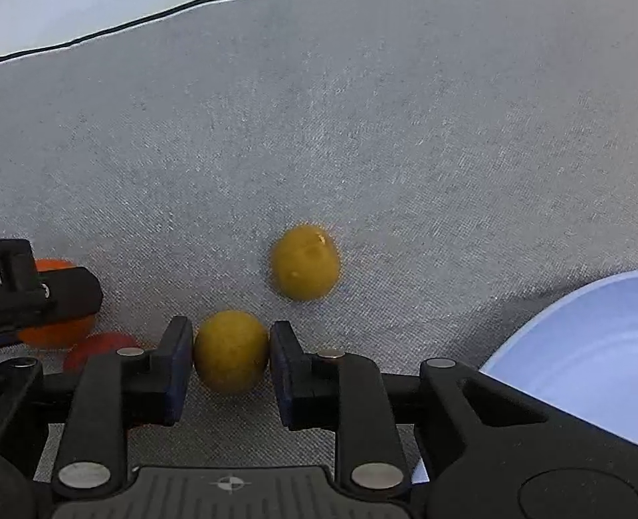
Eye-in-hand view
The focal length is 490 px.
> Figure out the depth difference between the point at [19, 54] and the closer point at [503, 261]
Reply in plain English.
About 0.079 m further away.
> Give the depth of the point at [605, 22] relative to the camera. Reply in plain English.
The depth is 0.239 m.
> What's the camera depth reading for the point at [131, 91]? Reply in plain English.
I'd estimate 0.253 m.
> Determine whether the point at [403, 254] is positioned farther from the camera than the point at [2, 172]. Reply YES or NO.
NO
